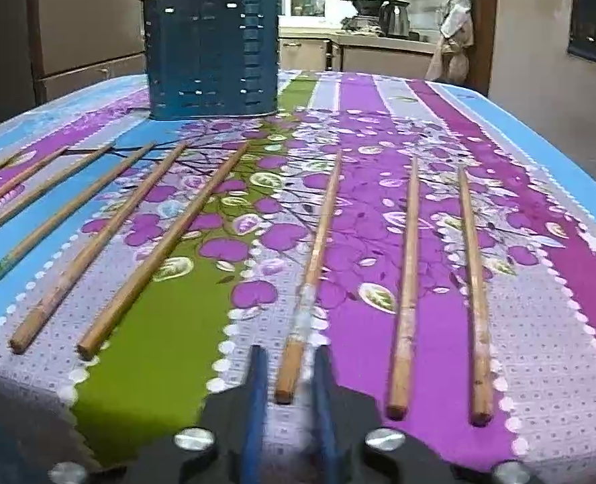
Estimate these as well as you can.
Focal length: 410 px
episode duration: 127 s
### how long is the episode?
The episode lasts 127 s.

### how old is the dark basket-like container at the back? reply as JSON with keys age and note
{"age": null, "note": "can't tell the container's age from a photo"}

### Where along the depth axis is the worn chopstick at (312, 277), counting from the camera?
17.6 cm

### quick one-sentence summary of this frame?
A gripper reaches toward a row of thin wooden sticks laid out on a brightly patterned table, with a dark container behind them and a kitchen counter in the background.

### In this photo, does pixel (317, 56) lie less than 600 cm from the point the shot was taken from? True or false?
true

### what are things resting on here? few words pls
Table with a colourful floral, striped cover

